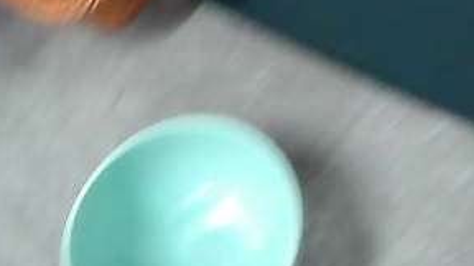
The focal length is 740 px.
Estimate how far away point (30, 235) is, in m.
0.445
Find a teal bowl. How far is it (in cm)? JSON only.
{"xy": [186, 217], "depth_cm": 41.0}
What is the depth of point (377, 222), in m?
0.379
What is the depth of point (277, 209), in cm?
37.9
